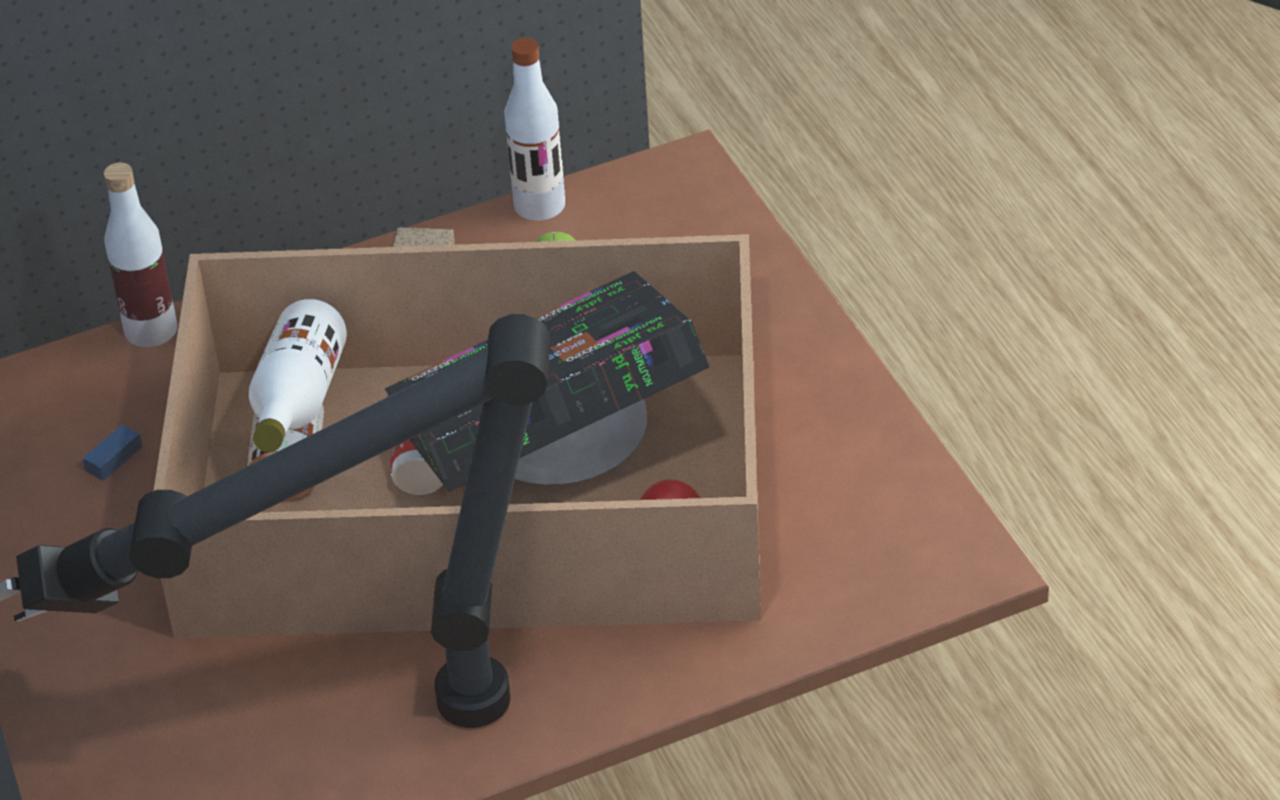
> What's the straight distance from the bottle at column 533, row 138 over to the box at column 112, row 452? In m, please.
0.60 metres.
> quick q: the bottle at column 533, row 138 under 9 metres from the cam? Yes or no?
Yes.
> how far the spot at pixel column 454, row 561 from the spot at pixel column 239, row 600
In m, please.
0.31 metres.
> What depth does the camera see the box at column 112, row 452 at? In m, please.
3.53 metres.
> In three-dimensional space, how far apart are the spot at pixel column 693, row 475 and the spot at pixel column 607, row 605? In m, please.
0.23 metres.
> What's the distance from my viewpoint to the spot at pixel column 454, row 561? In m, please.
3.12 metres.
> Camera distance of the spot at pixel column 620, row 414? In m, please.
3.54 metres.
